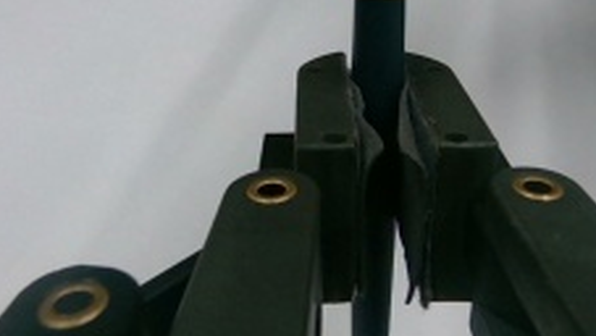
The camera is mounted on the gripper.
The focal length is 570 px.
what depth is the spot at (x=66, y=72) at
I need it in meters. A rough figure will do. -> 0.33 m
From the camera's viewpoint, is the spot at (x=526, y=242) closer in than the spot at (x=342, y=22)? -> Yes
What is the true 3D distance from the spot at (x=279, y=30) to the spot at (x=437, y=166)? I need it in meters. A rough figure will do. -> 0.29 m
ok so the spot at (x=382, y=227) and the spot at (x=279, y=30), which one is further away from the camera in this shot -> The spot at (x=279, y=30)
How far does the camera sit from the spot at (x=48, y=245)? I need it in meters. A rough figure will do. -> 0.25 m
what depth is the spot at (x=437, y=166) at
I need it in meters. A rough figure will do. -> 0.08 m
